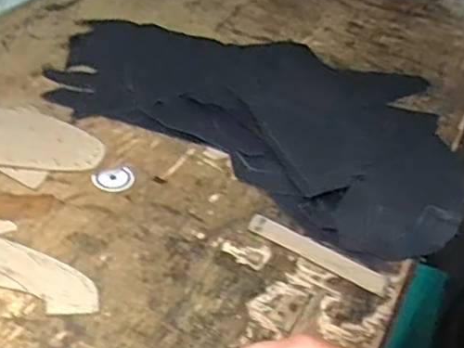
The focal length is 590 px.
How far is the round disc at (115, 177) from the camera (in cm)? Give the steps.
Edge pixels: (93, 184), (134, 176)
Real span: about 4.2 cm
Span in pixels = sqrt((134 - 93)^2 + (184 - 176)^2) = 42 px
Distance = focal length * real span / span in pixels = 590 * 4.2 / 42 = 59.0 cm
